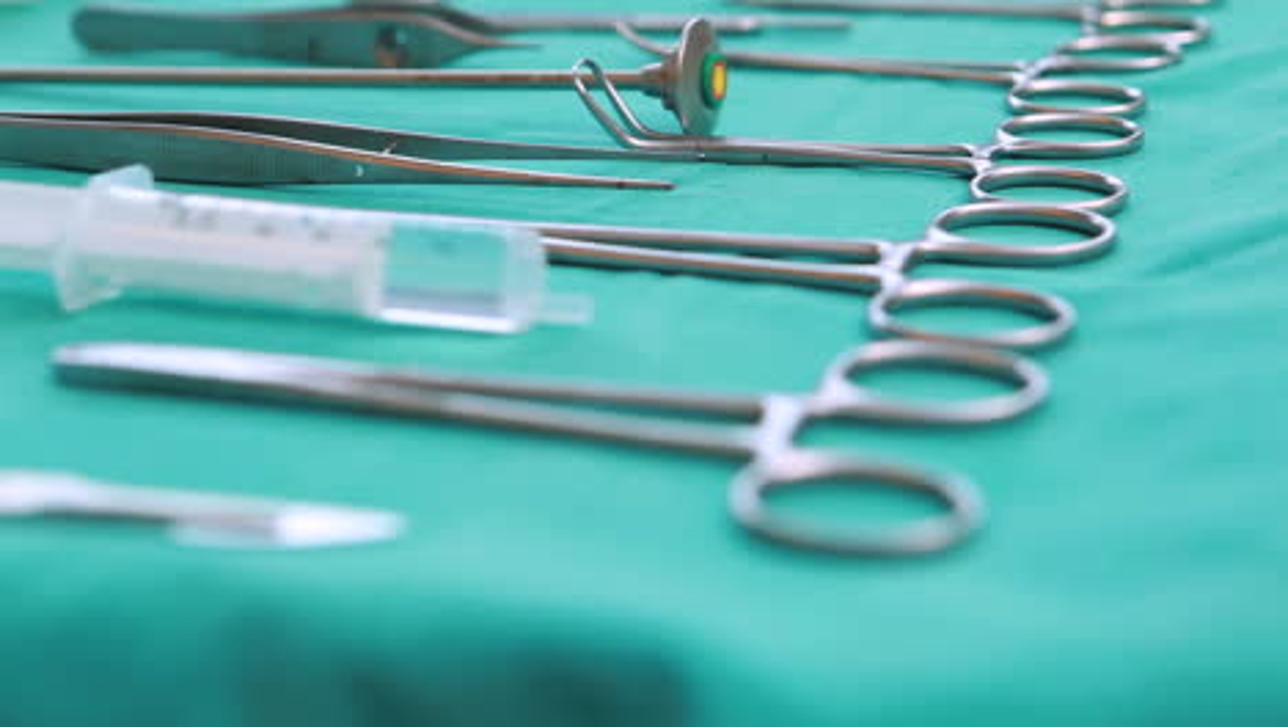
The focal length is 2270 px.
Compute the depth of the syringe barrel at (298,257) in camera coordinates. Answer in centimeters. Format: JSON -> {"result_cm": 34.1}
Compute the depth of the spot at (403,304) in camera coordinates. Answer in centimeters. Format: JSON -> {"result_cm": 34.2}
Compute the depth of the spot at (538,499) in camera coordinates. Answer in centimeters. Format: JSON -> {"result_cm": 29.2}
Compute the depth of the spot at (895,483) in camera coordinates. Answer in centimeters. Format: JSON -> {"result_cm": 29.0}
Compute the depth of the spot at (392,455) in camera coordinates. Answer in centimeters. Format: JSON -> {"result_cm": 30.1}
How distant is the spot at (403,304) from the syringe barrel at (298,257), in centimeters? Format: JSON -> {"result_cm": 1.7}
